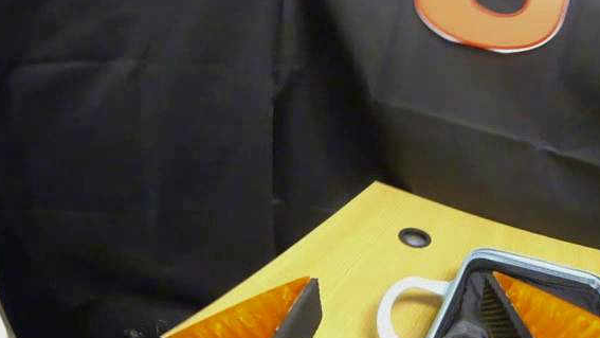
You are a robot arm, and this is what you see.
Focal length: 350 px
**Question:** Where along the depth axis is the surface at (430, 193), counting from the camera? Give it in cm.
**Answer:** 63.0

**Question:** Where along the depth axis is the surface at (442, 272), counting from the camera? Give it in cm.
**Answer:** 43.0

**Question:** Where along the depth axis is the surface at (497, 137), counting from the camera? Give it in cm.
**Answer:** 50.0

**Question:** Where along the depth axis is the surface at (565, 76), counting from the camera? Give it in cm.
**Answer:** 39.5

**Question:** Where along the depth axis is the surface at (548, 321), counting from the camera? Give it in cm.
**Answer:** 8.2

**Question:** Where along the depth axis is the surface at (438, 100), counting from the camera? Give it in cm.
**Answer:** 54.7

